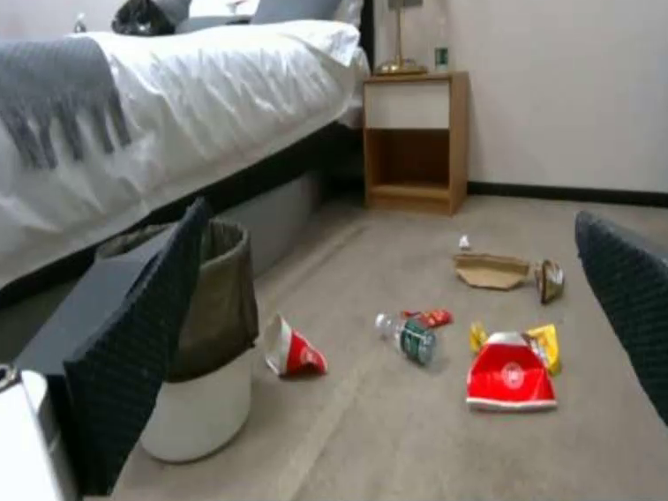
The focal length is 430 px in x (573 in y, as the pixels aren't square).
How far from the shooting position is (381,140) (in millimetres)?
1874

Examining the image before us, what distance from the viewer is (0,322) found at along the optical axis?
2.647 ft

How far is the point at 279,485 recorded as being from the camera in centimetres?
67.0

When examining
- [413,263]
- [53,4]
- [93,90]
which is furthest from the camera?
[53,4]

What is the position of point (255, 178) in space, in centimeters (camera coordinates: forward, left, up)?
(132.4, 23.9, 16.7)

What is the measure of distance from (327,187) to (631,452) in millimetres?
1489

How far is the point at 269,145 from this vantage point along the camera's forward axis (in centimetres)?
130.8

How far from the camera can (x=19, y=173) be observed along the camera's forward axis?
0.746 metres

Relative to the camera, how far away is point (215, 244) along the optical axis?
84.7 centimetres

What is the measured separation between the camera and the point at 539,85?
1673 mm

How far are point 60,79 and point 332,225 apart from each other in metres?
1.035

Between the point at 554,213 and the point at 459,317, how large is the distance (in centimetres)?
83.0

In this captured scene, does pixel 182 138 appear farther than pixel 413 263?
No

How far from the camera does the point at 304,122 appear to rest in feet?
4.696

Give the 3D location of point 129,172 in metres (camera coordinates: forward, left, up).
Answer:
(0.905, 0.422, 0.122)

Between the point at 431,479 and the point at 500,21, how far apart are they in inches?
59.63

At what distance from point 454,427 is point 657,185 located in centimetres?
141.1

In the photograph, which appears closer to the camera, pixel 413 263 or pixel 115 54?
pixel 115 54

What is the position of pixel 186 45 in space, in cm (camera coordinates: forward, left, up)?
(106.9, 36.5, 38.3)

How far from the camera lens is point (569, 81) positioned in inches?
63.69

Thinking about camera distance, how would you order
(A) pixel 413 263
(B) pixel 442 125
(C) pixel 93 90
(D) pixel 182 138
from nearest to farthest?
(C) pixel 93 90
(D) pixel 182 138
(A) pixel 413 263
(B) pixel 442 125

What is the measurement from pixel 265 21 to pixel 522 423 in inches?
60.99

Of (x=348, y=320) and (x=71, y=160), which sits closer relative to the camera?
(x=71, y=160)
